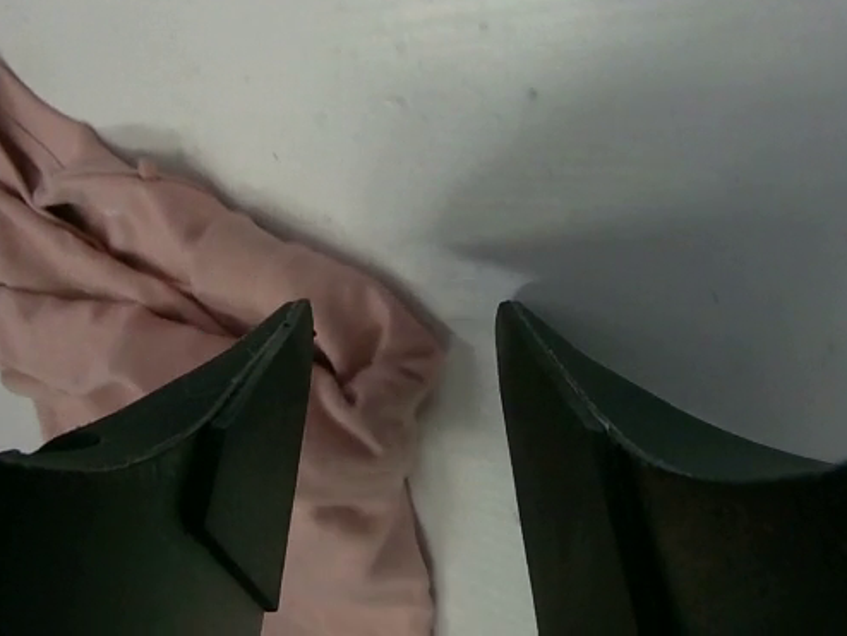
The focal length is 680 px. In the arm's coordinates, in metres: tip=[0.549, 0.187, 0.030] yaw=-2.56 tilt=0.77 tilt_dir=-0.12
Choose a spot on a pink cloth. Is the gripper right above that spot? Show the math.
Pink cloth: pixel (127, 276)
Going straight down, the gripper lands at: (441, 290)
Gap right in the picture ≈ -0.115 m
Gap up in the picture ≈ -0.025 m, after correcting for the viewing angle (in raw pixels, the point is above the landing spot)
Picture right, in the arm's axes = (cos(yaw), sin(yaw)) = (cos(-2.56), sin(-2.56)) = (-0.836, -0.549)
Picture up, in the arm's axes = (-sin(yaw), cos(yaw)) = (0.549, -0.836)
Move = gap right * picture right + gap up * picture up = -0.115 * (-0.836, -0.549) + (-0.025) * (0.549, -0.836) = (0.082, 0.084) m
Target = tip + move = (0.549, 0.187) + (0.082, 0.084) = (0.631, 0.271) m
Length of the move = sqrt(0.082^2 + 0.084^2) = 0.117 m
Lined up (within 0.02 m)? 0.117 >= 0.02, so no
